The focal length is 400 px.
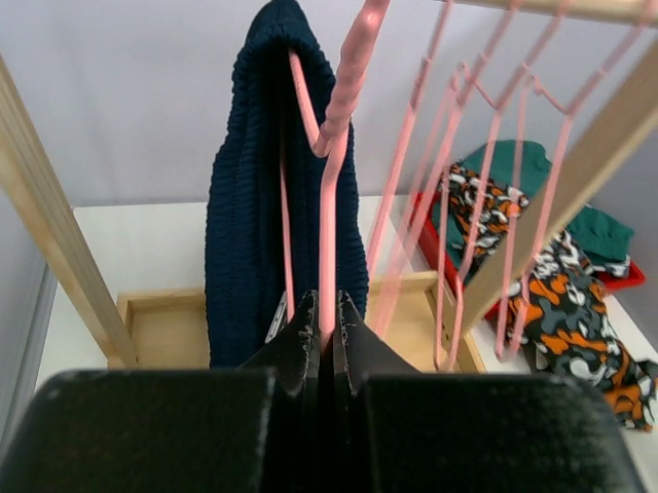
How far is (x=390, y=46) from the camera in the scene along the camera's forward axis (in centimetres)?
67.0

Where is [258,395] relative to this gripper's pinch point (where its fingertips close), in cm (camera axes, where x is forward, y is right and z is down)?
(-11.4, -0.5, -0.5)

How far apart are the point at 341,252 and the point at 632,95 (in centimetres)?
34.6

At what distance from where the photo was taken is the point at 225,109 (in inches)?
27.51

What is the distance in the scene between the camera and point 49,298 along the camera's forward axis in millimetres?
666

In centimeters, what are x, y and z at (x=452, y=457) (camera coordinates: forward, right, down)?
(3.0, 0.9, 1.6)

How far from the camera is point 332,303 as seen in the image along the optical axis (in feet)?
0.405

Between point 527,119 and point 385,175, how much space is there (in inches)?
13.19

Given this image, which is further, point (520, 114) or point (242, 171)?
point (520, 114)

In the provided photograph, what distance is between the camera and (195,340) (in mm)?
650

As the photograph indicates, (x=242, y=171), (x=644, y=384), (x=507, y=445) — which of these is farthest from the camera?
(x=644, y=384)

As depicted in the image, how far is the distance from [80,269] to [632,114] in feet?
1.748

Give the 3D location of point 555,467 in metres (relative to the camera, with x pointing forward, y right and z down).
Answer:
(0.030, 0.017, 0.016)

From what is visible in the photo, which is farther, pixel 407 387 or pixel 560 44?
pixel 560 44

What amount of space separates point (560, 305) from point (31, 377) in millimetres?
843

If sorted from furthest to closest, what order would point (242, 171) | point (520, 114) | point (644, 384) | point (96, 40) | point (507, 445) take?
point (520, 114) → point (644, 384) → point (96, 40) → point (242, 171) → point (507, 445)

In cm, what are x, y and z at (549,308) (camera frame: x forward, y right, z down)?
(67.7, 36.8, 10.0)

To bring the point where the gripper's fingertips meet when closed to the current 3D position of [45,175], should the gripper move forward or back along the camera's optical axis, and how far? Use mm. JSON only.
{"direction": "forward", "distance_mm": 162}

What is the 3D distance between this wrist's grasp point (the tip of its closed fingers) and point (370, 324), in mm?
589

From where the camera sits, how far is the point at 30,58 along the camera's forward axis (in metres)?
0.565

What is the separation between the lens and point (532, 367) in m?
0.734

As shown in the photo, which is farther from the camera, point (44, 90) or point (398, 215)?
point (398, 215)

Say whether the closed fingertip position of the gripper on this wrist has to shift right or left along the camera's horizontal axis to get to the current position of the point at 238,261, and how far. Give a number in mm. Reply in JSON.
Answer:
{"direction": "left", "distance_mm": 48}

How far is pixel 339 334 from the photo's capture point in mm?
99

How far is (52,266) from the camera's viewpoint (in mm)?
347

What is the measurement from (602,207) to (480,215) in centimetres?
42.1

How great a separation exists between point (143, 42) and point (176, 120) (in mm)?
138
